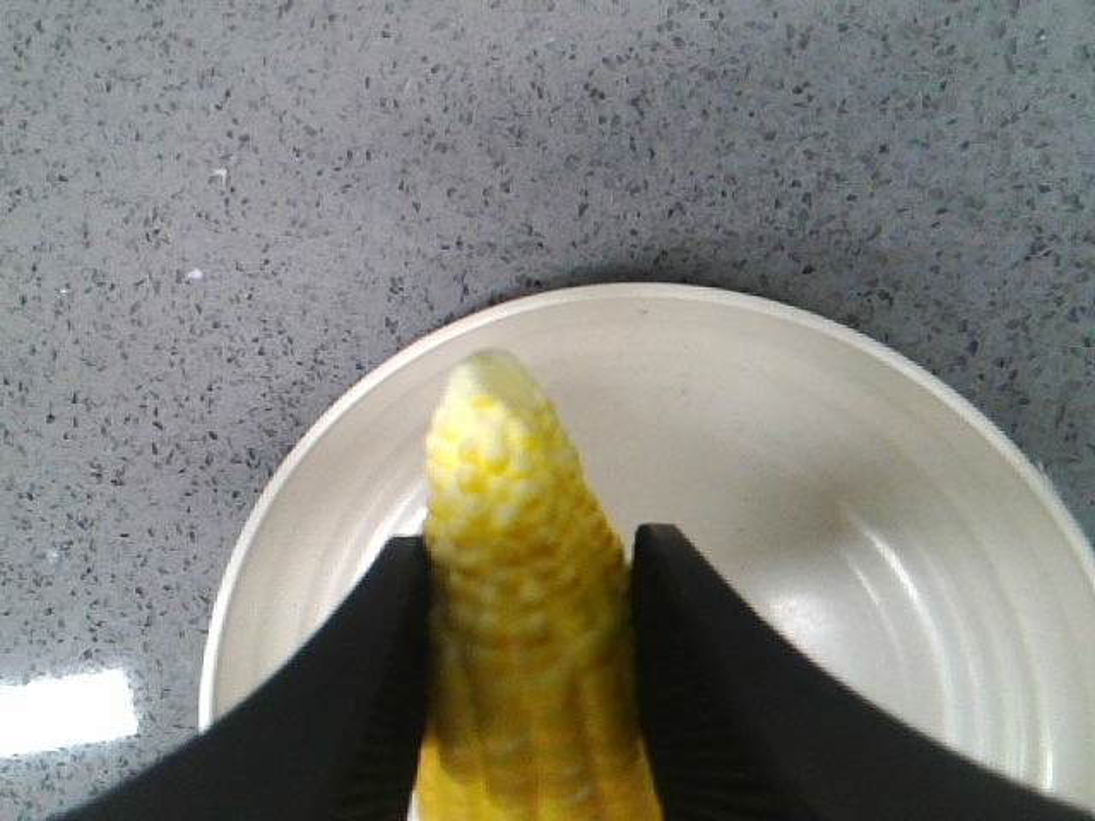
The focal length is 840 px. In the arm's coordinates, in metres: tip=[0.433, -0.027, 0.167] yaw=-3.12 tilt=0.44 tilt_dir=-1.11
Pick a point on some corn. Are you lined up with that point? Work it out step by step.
Corn: at (534, 739)
Going straight down, the gripper lands at: (528, 585)
Offset right in the picture ≈ 0.004 m
Offset up in the picture ≈ -0.013 m
Picture right, in the arm's axes = (cos(yaw), sin(yaw)) = (cos(-3.12), sin(-3.12)) = (-1.000, -0.022)
Picture up, in the arm's axes = (-sin(yaw), cos(yaw)) = (0.022, -1.000)
Move = offset right × picture right + offset up × picture up = 0.004 × (-1.000, -0.022) + (-0.013) × (0.022, -1.000) = (-0.004, 0.013) m
New position = tip + move = (0.433, -0.027) + (-0.004, 0.013) = (0.429, -0.014) m
Distance to move = √((-0.004)² + 0.013²) = 0.014 m
Lined up (within 0.02 m)? 0.014 < 0.02, so yes
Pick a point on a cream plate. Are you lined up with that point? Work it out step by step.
Cream plate: at (861, 503)
Going straight down, the gripper lands at: (528, 585)
Offset right in the picture ≈ 0.061 m
Offset up in the picture ≈ 0.004 m
Picture right, in the arm's axes = (cos(yaw), sin(yaw)) = (cos(-3.12), sin(-3.12)) = (-1.000, -0.022)
Picture up, in the arm's axes = (-sin(yaw), cos(yaw)) = (0.022, -1.000)
Move = offset right × picture right + offset up × picture up = 0.061 × (-1.000, -0.022) + 0.004 × (0.022, -1.000) = (-0.061, -0.005) m
New position = tip + move = (0.433, -0.027) + (-0.061, -0.005) = (0.372, -0.032) m
Distance to move = √((-0.061)² + (-0.005)²) = 0.061 m
Lined up (within 0.02 m)? 0.061 ≥ 0.02, so no
